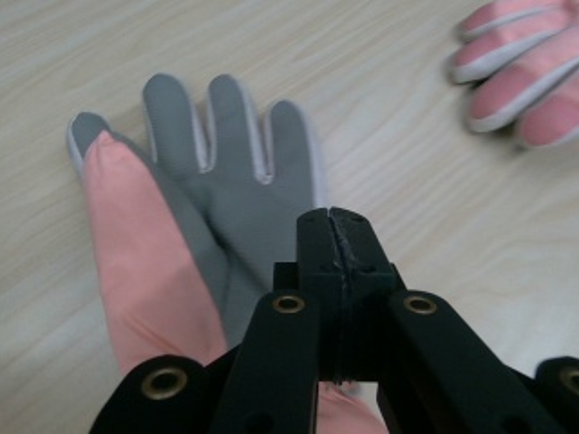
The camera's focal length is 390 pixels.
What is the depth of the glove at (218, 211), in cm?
16.5
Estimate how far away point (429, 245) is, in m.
0.205
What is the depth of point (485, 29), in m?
0.244
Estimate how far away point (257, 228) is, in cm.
16.5
